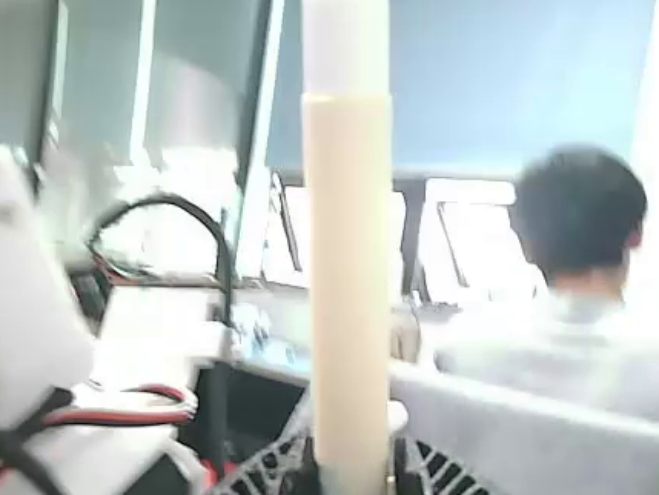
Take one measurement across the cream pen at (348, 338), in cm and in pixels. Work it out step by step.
Physical span ≈ 1.3 cm
Opposite edges: (312, 338), (389, 338)
Span in the image = 389 - 312 = 77 px
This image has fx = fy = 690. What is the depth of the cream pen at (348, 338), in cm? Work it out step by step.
Depth = focal length × physical span / span in the image = 690 × 1.3 / 77 = 11.6 cm
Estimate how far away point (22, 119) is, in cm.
254.3
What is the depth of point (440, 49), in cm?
252.3
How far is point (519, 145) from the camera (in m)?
2.347
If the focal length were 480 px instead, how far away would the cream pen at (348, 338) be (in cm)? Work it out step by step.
Depth = focal length × physical span / span in the image = 480 × 1.3 / 77 = 8.1 cm
